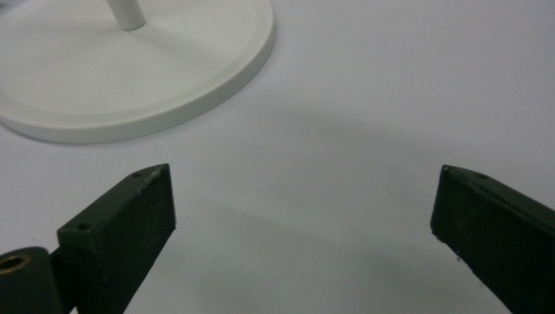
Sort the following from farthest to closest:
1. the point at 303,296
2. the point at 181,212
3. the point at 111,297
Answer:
the point at 181,212, the point at 303,296, the point at 111,297

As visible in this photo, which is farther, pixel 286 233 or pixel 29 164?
pixel 29 164

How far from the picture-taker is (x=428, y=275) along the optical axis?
0.108m

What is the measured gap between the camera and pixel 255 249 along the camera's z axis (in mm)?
116

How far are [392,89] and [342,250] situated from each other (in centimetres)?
10.5

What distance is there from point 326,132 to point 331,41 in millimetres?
87

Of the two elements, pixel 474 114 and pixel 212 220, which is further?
pixel 474 114

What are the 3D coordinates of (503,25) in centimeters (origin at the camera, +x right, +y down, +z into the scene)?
(16.6, -9.6, 20.8)

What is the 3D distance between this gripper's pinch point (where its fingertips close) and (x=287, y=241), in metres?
0.029

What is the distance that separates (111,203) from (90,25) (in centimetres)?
20.5

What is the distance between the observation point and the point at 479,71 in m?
0.178

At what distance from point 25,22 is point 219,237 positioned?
0.233 meters

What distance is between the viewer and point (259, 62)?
18.2 cm

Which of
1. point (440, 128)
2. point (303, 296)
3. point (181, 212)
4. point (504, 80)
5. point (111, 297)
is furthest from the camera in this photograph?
point (504, 80)

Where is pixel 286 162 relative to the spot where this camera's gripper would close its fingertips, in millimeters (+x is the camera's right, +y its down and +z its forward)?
(-4, -3, 28)

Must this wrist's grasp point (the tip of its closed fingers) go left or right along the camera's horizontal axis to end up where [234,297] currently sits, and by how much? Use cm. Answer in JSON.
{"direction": "left", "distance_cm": 2.4}

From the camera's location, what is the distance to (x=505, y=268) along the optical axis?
0.219 ft

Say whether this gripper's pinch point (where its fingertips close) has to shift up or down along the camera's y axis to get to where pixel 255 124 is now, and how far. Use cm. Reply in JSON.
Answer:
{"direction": "up", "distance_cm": 2.4}

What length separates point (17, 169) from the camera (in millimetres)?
144

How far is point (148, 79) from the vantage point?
0.555 feet

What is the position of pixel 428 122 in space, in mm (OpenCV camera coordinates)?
(82, -19, 154)

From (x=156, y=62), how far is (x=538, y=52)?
0.249m

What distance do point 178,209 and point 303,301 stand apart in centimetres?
6.6

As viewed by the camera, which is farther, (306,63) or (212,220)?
(306,63)

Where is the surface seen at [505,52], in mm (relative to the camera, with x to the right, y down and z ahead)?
(153, -69, 188)

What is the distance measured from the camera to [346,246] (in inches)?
4.55

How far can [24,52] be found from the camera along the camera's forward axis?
7.49 inches
